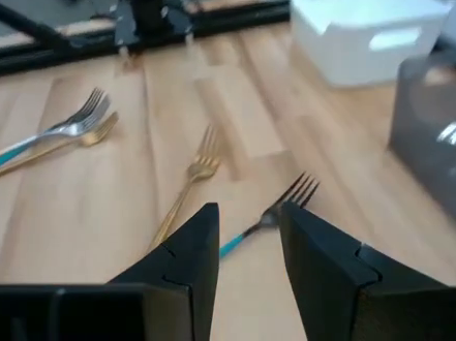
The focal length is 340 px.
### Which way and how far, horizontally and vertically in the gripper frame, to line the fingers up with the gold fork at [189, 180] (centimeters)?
Left 4.2 centimeters / down 7.8 centimeters.

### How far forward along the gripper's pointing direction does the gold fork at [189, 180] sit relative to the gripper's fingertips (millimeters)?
Roughly 196 millimeters.

